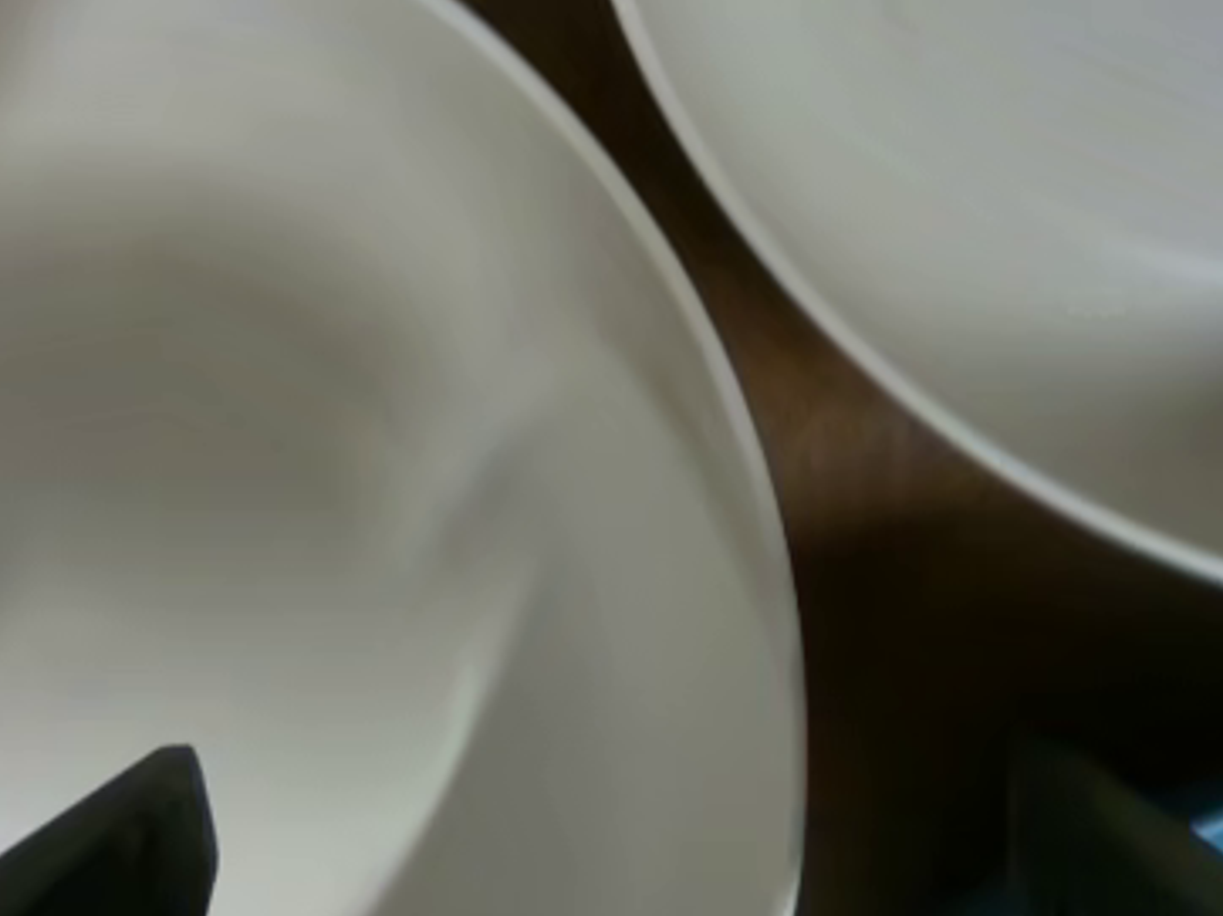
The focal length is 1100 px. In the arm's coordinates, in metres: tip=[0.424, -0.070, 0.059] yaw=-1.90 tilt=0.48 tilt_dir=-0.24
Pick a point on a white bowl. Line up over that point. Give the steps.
White bowl: at (1170, 103)
Spot straight below the gripper: (604, 678)
Offset right in the image ≈ 0.083 m
Offset up in the image ≈ 0.083 m
Image right, in the arm's axes = (cos(yaw), sin(yaw)) = (cos(-1.90), sin(-1.90)) = (-0.323, -0.946)
Image up, in the arm's axes = (-sin(yaw), cos(yaw)) = (0.946, -0.323)
Move = offset right × image right + offset up × image up = 0.083 × (-0.323, -0.946) + 0.083 × (0.946, -0.323) = (0.052, -0.105) m
New position = tip + move = (0.424, -0.070) + (0.052, -0.105) = (0.476, -0.175) m
Distance to move = √(0.052² + (-0.105)²) = 0.117 m
Lined up before moving (within 0.02 m)? 0.117 ≥ 0.02, so no
